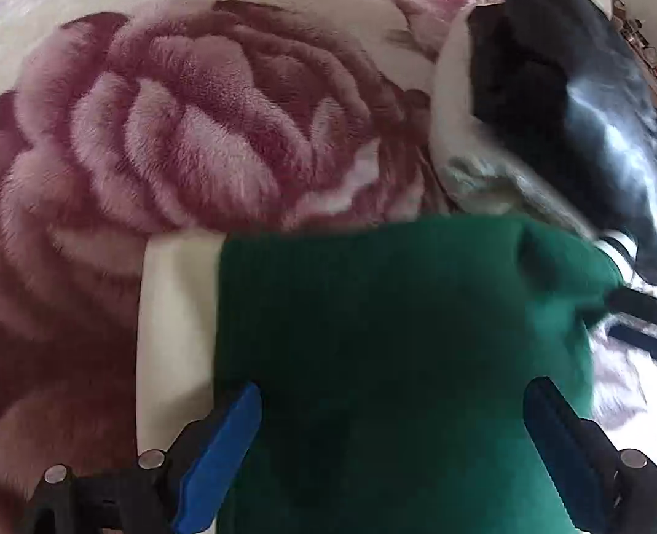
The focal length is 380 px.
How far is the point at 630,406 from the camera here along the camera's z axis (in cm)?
29.1

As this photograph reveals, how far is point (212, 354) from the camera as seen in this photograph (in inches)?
5.18

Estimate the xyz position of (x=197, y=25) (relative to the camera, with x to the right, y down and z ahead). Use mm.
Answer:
(-105, -177, 230)

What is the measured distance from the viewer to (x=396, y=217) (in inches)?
9.55

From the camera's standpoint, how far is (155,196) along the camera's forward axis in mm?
186

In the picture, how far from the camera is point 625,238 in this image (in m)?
0.22

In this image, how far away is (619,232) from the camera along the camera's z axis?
0.22 metres

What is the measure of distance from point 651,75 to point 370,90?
4.693 feet

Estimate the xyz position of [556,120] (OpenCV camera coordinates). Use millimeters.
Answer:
(131, -89, 183)

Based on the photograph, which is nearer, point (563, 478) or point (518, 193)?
point (563, 478)

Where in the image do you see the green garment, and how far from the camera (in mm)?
(401,381), 125 mm

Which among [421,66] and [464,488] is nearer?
[464,488]

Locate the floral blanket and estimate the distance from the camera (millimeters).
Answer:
(142,136), 192 millimeters

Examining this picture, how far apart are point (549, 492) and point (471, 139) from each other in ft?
0.68

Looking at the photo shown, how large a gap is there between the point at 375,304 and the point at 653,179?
0.856 ft

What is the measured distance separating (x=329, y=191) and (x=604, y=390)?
302 millimetres

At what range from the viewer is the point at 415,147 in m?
0.27

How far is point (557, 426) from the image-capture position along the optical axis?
80 millimetres

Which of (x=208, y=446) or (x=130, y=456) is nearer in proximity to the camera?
(x=208, y=446)
